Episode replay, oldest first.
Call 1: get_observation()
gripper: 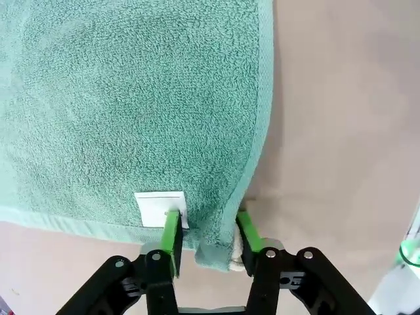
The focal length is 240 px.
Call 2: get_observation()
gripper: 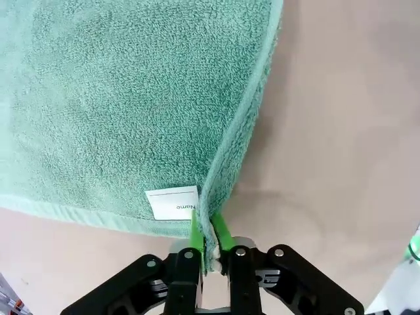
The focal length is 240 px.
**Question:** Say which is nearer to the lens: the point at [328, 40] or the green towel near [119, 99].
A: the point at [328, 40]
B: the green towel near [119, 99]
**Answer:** A

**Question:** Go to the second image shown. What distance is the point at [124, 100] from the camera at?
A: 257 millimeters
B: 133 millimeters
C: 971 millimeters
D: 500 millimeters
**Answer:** B

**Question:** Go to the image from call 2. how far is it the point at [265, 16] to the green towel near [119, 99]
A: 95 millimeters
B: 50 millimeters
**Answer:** A

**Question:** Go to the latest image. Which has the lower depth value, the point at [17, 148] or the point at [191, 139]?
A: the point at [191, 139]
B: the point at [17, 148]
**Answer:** A

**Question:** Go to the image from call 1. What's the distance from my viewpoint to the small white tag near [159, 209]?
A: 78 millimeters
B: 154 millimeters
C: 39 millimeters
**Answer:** B

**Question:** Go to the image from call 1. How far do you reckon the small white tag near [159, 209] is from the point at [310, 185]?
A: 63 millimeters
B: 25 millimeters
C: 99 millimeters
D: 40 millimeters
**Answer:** C

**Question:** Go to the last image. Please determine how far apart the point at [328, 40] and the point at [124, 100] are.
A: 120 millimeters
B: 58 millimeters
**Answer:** A

